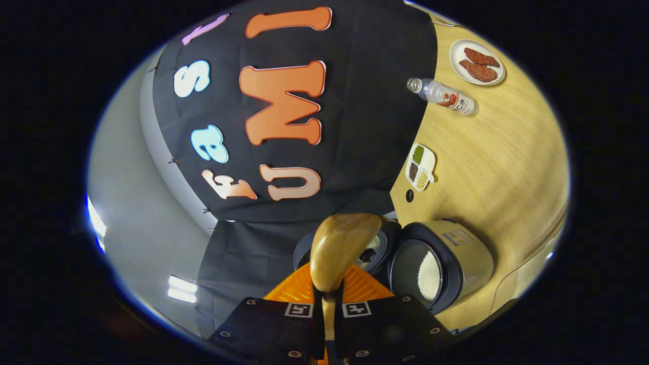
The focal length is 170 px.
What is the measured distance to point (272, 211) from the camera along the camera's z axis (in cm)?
96.6

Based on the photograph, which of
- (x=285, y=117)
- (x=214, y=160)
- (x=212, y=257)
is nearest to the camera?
(x=285, y=117)

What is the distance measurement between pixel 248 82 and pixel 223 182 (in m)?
0.639

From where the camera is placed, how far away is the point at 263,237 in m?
1.108

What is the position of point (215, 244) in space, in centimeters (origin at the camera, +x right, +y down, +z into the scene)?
(-88.1, 53.3, 99.9)

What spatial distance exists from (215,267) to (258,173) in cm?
93.6

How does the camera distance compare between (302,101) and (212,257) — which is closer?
(302,101)

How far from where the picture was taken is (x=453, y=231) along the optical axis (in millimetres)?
233

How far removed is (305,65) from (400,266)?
724 mm

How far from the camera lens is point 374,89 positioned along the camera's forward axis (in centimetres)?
43.8

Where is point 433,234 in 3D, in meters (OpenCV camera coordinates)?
(0.189, 0.097, 0.229)

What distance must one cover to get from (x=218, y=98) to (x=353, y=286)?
728mm

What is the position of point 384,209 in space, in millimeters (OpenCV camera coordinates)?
(359, 162, 939)

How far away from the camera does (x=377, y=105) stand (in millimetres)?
483

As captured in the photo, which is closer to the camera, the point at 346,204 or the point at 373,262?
the point at 373,262

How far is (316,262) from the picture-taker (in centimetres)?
8.5

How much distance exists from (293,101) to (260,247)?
1.100 m

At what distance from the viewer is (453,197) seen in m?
0.354

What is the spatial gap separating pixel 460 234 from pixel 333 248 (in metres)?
0.302

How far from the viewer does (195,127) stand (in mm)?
533

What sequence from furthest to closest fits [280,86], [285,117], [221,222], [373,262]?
[221,222] → [285,117] → [280,86] → [373,262]

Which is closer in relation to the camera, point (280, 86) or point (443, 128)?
point (443, 128)

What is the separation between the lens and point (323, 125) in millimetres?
559
